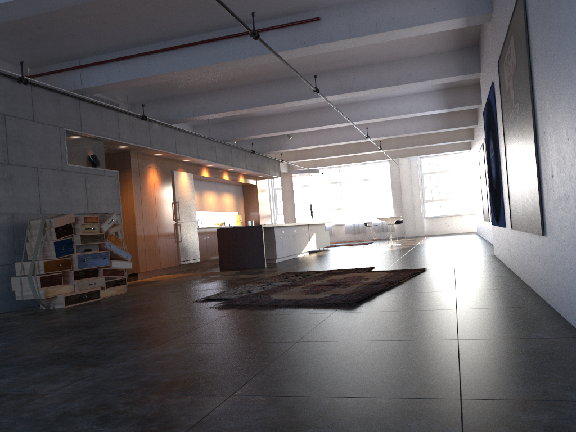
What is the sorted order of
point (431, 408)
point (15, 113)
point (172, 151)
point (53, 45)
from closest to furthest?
point (431, 408), point (15, 113), point (53, 45), point (172, 151)

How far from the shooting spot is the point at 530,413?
6.48 feet

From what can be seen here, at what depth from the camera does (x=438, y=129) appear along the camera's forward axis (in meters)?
15.2

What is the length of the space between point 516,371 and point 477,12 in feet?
18.5

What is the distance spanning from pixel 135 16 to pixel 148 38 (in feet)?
2.67

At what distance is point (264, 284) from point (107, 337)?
3176 millimetres

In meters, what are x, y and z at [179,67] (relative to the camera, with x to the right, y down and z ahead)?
(-2.06, -2.53, 7.92)

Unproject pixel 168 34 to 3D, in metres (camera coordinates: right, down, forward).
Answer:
(-2.18, -2.98, 7.70)

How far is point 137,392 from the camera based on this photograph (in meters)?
2.66

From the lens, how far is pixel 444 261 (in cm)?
895

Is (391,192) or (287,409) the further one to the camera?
(391,192)

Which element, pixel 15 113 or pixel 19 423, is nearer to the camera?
pixel 19 423

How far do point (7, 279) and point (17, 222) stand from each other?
2.68 ft

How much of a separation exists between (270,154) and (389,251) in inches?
320

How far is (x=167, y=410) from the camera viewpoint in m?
2.34

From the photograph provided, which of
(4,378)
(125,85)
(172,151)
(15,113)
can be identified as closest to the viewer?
(4,378)

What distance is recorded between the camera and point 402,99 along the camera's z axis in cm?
1265

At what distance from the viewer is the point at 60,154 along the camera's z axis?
789 cm

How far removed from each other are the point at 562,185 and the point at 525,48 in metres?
1.55

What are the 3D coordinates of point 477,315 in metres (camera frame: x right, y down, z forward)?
(1.34, 0.71, 3.97)

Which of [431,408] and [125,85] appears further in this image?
[125,85]

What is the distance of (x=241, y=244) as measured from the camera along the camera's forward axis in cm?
1143

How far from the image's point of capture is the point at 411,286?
238 inches
